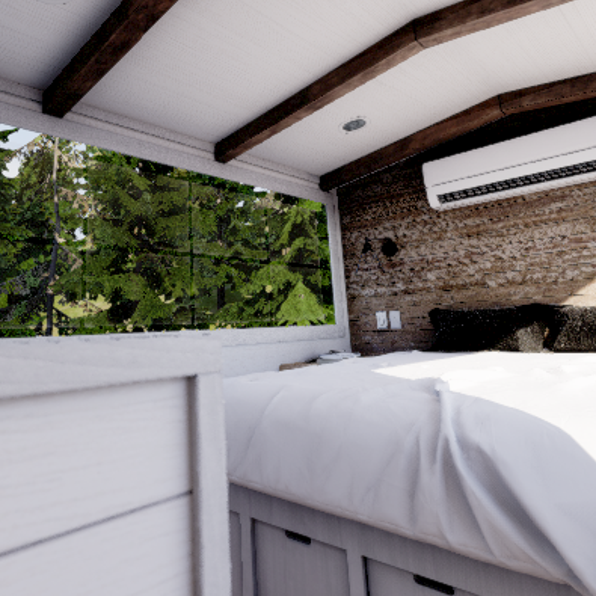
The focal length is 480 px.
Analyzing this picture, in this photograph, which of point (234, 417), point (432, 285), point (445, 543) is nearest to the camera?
point (445, 543)

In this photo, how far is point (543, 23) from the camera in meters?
2.25

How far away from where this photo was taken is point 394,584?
53.8 inches

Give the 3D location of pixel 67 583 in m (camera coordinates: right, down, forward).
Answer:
(-0.19, 0.23, 0.41)

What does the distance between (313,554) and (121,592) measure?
3.85 ft

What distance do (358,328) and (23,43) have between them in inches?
120

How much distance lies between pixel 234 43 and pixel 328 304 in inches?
452

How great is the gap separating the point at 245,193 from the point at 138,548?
35862mm

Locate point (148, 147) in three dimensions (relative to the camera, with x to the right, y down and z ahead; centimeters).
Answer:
(-86, -87, 258)

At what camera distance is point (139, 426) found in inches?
18.7

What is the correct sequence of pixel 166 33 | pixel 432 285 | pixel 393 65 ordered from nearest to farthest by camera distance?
pixel 166 33
pixel 393 65
pixel 432 285

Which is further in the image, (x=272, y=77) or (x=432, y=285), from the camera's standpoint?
(x=432, y=285)

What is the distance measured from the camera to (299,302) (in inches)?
483

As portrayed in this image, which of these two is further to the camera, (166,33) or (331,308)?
(331,308)

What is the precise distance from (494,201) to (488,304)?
0.68 meters

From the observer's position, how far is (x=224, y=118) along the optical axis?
271 centimetres

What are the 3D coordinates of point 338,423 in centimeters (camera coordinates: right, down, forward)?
(10, 33, 140)

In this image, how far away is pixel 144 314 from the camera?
484 inches

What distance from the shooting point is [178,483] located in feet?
1.67

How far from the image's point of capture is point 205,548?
20.2 inches

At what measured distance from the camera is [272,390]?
1.68m

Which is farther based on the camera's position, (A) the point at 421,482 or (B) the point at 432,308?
(B) the point at 432,308

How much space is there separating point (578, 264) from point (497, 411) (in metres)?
2.24
